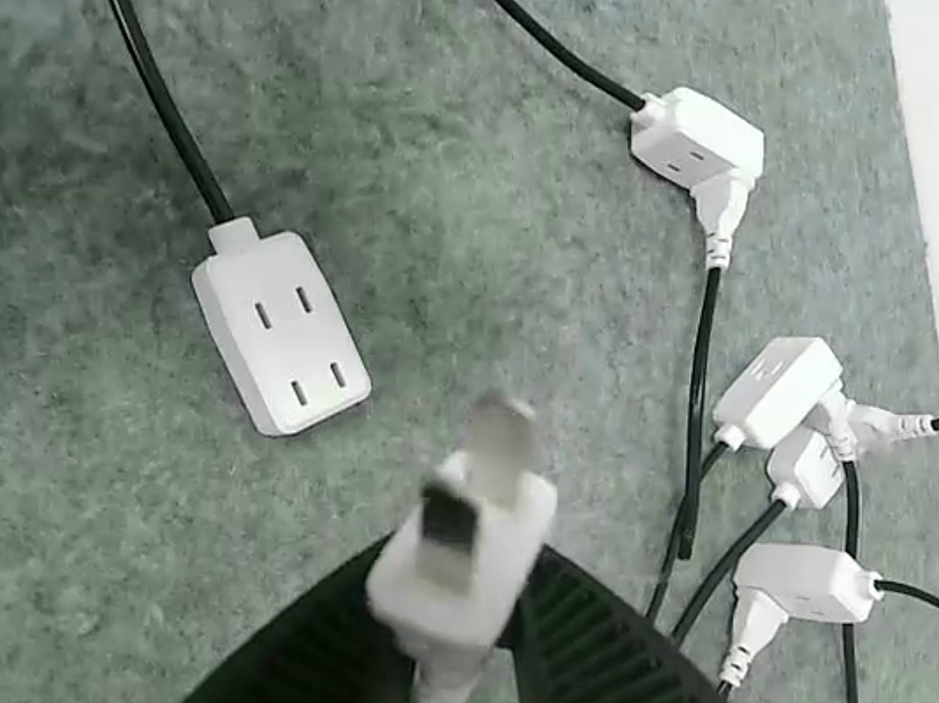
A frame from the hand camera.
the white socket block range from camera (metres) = 0.209
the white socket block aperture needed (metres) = 0.033
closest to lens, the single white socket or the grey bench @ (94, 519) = grey bench
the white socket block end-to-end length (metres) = 0.058
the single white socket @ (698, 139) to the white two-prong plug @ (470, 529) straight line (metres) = 0.228
